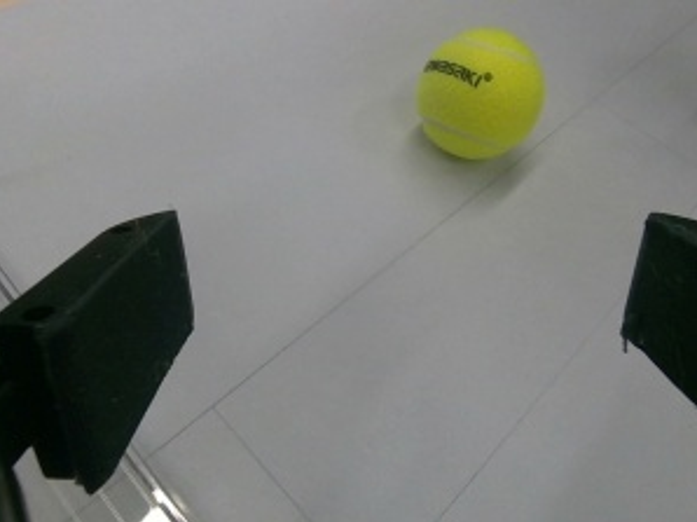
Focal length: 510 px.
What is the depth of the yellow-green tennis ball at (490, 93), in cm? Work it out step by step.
Physical size ≈ 6.4 cm
Opposite edges: (417, 93), (543, 93)
Size in pixels = 543 - 417 = 126 px
Distance = focal length · physical size / size in pixels = 510 · 6.4 / 126 = 25.9 cm
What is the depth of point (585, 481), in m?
0.207
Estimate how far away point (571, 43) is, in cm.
37.7
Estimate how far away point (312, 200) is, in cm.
26.5
